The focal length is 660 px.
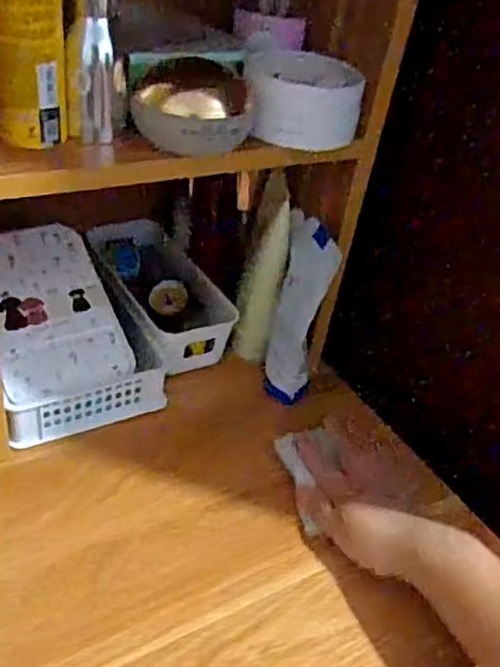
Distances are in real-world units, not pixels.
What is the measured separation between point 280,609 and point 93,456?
8.05 inches

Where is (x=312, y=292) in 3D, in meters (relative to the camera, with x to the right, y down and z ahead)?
(0.054, -0.035, 0.571)

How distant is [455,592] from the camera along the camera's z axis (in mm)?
437

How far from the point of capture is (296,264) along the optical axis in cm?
58.7

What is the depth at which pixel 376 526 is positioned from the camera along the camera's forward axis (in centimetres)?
47.8

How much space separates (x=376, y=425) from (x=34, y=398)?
0.298m

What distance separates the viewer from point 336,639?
449 millimetres

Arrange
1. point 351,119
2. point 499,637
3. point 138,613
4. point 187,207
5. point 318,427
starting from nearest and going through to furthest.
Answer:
point 499,637 → point 138,613 → point 351,119 → point 318,427 → point 187,207

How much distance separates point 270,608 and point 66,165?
1.131 feet

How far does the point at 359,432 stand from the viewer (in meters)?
0.586

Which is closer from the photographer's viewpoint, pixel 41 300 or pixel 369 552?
pixel 369 552

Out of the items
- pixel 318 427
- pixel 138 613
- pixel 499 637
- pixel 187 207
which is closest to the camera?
pixel 499 637

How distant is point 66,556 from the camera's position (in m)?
0.491

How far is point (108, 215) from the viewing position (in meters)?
0.697

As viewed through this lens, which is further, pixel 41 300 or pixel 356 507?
pixel 41 300

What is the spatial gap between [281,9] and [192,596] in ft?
1.501

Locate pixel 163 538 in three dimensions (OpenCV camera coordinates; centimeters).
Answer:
(-6.8, 16.1, 51.0)

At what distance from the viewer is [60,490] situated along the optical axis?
0.531 metres

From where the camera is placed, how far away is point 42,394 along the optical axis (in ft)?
1.770

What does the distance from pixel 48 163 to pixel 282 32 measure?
0.722ft

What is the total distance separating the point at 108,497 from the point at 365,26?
41.7 cm

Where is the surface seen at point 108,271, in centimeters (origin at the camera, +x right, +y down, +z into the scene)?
(-15.2, -6.7, 70.7)

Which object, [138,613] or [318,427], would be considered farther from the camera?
[318,427]
